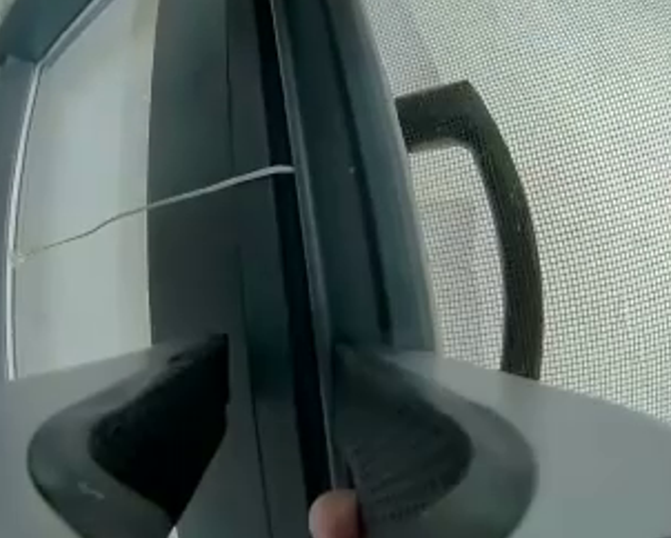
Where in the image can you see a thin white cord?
(143, 212)

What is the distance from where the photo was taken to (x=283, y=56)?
106 millimetres

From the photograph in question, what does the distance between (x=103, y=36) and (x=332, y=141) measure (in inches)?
22.06

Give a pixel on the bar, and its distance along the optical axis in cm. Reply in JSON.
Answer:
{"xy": [241, 118], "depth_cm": 11.0}

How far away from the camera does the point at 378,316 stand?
10.8 centimetres

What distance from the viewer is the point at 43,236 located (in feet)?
1.41

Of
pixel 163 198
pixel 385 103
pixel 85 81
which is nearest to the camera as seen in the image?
pixel 385 103

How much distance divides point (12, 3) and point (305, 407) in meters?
0.73

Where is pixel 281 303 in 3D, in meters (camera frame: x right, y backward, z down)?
(-0.017, -0.110, 0.012)

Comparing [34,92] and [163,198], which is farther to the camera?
[34,92]

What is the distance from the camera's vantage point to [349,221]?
108 mm

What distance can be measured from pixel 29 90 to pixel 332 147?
0.78 meters

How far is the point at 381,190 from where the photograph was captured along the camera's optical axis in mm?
104

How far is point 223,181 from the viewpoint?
115 mm

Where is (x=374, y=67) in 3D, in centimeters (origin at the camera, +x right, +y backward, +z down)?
(1.5, -10.1, -6.7)

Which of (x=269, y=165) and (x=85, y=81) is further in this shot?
(x=85, y=81)

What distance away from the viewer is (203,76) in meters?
0.12

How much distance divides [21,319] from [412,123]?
0.70 meters

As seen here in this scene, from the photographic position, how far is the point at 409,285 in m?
0.10
